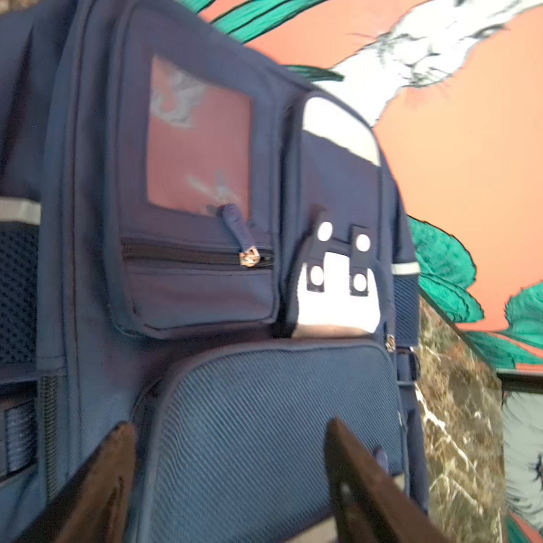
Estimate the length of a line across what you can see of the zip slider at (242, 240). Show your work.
Real span ≈ 4.0 cm
Edge pixels: (228, 203), (253, 266)
Span in pixels = sqrt((253 - 228)^2 + (266 - 203)^2) = 68 px
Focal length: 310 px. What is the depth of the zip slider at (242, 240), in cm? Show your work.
Distance = focal length * real span / span in pixels = 310 * 4.0 / 68 = 18.2 cm
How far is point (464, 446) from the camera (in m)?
0.447
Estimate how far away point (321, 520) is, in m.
0.192
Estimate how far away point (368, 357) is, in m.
0.239
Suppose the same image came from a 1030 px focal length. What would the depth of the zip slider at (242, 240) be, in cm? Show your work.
Distance = focal length * real span / span in pixels = 1030 * 4.0 / 68 = 60.6 cm
